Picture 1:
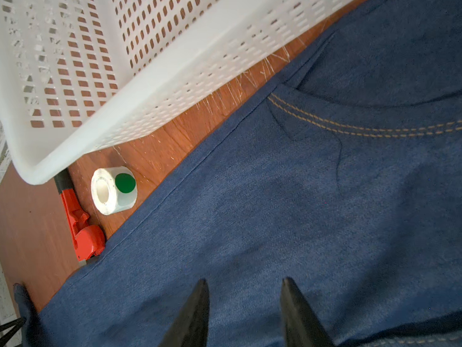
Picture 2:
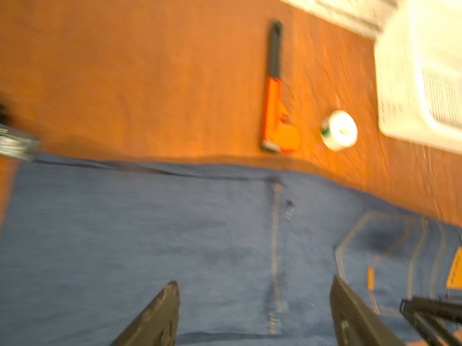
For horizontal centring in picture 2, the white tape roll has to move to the left.
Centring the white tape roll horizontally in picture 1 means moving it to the right.
